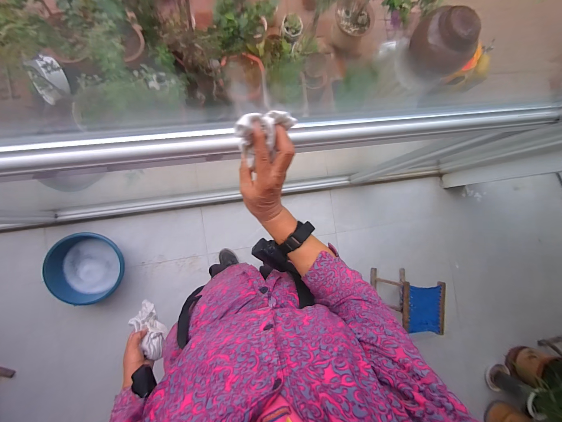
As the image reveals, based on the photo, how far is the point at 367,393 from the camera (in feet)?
0.766

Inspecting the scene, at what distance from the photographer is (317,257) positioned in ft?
1.301

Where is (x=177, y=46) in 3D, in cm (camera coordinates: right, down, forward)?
(-68.7, -108.6, 156.0)

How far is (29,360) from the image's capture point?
4.360 ft

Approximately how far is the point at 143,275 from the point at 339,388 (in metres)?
1.482

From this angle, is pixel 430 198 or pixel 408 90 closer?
pixel 408 90

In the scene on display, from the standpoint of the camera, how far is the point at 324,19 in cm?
167.0

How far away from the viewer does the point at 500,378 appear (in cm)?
171.8

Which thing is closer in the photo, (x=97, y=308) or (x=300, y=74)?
(x=300, y=74)

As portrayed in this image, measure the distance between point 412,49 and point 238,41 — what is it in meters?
0.958

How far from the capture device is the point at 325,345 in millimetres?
287

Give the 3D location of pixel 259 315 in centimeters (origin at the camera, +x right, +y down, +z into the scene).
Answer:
(-3.3, 16.0, 36.3)

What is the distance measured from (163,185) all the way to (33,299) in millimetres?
964

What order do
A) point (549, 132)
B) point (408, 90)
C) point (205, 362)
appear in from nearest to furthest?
point (205, 362), point (549, 132), point (408, 90)

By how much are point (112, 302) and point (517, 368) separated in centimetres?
277.0

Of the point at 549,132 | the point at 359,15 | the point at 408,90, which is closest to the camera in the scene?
the point at 549,132

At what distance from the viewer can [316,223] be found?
1483 mm

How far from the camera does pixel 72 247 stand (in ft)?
4.115

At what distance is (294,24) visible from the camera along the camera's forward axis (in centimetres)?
163.6

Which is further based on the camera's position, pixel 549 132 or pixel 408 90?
pixel 408 90

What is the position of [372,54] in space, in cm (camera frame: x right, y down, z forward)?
(79.5, -135.1, 204.5)

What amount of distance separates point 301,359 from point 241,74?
70.68 inches

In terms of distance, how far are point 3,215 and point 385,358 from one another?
1.997m
